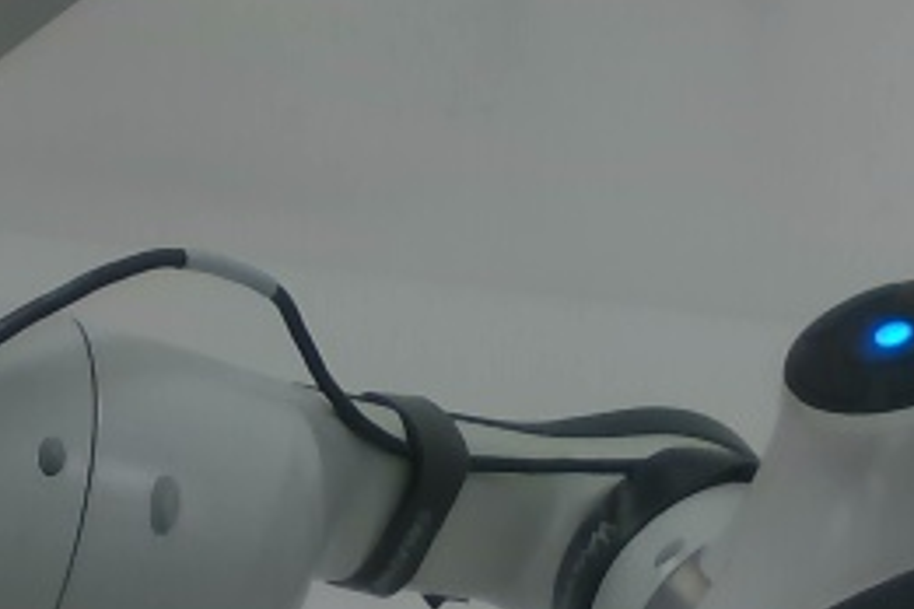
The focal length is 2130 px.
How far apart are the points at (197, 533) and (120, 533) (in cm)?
2.1
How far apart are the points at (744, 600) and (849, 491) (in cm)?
4.5
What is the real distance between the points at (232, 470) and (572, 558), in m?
0.204
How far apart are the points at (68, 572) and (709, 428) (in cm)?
30.8
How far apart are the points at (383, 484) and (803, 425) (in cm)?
13.3
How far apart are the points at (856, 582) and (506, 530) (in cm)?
12.8
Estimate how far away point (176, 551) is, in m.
0.530
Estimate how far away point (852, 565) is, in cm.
62.6
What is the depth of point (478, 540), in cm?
70.7
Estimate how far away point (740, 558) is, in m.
0.644
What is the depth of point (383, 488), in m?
0.679
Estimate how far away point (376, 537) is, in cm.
68.6
